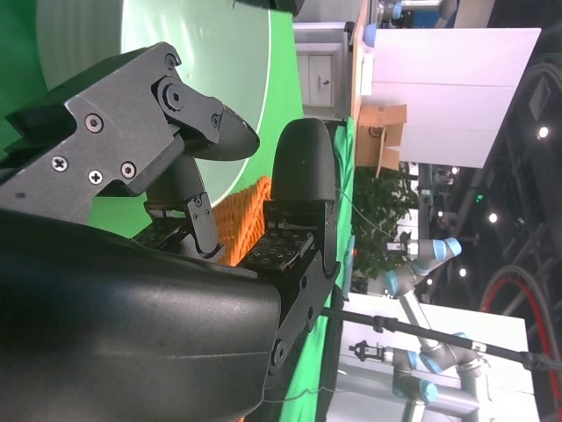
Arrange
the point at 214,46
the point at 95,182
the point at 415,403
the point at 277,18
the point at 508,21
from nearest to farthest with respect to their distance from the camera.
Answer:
the point at 95,182
the point at 214,46
the point at 277,18
the point at 415,403
the point at 508,21

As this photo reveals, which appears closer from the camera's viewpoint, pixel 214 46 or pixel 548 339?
pixel 214 46

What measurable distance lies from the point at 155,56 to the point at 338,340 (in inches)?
52.57

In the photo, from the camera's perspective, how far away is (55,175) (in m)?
0.083

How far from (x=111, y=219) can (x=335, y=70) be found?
7.510 ft

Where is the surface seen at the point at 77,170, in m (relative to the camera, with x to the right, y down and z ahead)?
(-0.054, -0.010, 0.088)

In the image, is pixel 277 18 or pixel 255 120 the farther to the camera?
pixel 277 18

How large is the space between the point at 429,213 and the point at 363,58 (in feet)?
14.237

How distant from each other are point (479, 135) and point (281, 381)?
2.675m

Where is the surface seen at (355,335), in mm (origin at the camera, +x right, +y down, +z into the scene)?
(389, 698, 1894)

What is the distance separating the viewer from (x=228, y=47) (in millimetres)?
318

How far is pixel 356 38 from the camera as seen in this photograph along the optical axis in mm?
2001

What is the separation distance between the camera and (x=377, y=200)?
514.8cm

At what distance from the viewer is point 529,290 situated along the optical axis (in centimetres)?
493.8

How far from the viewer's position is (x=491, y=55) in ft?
7.347

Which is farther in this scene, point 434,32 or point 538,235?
point 538,235

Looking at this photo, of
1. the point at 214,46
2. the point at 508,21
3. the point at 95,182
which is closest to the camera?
the point at 95,182

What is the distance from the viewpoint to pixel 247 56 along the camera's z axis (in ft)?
1.049

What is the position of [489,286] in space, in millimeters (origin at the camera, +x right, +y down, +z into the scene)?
(3522, 1312, 5829)

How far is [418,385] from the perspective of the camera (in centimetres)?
133.9

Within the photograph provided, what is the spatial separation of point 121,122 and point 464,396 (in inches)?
74.67

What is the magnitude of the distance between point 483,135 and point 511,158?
3658 mm

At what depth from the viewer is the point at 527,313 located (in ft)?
16.645
